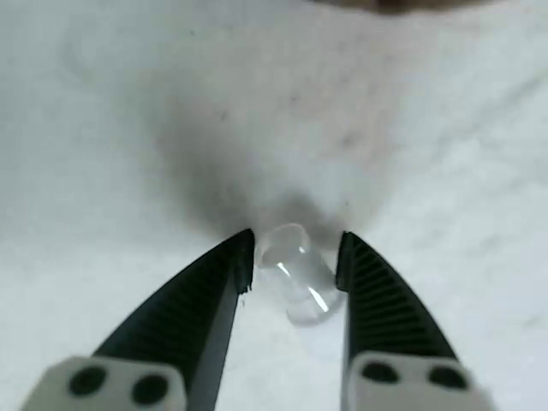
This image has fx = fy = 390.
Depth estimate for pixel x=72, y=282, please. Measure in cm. 14.1 cm
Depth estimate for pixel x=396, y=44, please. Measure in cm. 12.1 cm
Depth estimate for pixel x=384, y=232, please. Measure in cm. 15.0 cm
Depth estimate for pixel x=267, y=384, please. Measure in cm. 17.9 cm
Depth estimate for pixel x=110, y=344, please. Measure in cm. 8.6 cm
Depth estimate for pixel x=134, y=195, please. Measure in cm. 13.0 cm
